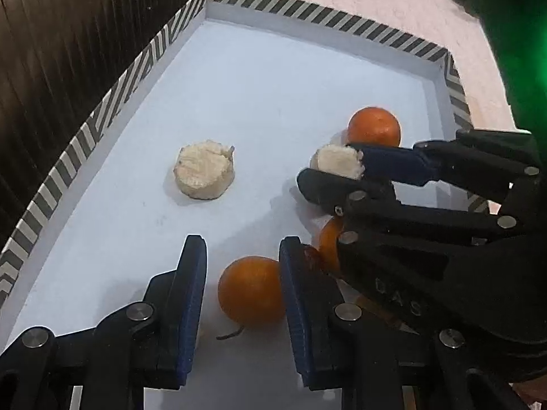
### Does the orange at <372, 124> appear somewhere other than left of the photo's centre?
Yes

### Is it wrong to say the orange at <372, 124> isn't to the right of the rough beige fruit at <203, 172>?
Yes

